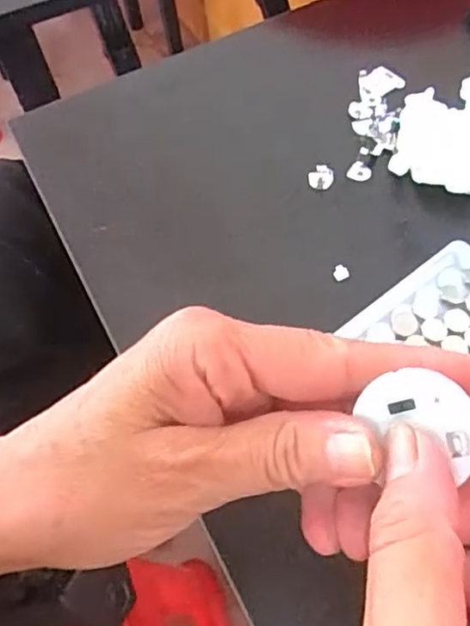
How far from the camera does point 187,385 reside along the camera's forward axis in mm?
179

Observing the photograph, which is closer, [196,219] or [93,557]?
[93,557]

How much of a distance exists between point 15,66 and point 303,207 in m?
0.296

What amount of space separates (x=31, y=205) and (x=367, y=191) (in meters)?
0.188

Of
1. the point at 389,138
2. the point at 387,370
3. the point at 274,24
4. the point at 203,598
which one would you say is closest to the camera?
the point at 387,370

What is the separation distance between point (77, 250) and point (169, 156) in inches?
2.90

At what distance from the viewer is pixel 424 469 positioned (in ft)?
0.503

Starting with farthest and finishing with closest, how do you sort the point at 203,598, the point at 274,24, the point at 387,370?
the point at 203,598, the point at 274,24, the point at 387,370

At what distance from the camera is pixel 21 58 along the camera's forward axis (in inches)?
19.17

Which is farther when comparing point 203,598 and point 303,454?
point 203,598

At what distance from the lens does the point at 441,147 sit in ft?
1.061

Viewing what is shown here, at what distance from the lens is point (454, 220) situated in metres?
0.320

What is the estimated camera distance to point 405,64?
1.259 feet

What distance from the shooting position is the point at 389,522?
0.480 ft

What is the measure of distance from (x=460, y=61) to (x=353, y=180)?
0.413 feet

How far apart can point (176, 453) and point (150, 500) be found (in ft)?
0.044

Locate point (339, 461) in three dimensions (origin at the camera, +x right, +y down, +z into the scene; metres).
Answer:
(0.027, 0.039, 0.170)

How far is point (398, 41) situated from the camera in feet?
1.267

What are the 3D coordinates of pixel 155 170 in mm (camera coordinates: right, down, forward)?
(-45, -80, 355)

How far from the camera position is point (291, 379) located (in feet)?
0.590

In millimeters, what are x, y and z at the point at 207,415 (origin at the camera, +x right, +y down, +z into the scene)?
(-8, 29, 183)

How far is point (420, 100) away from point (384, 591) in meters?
0.262

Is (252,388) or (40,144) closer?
(252,388)
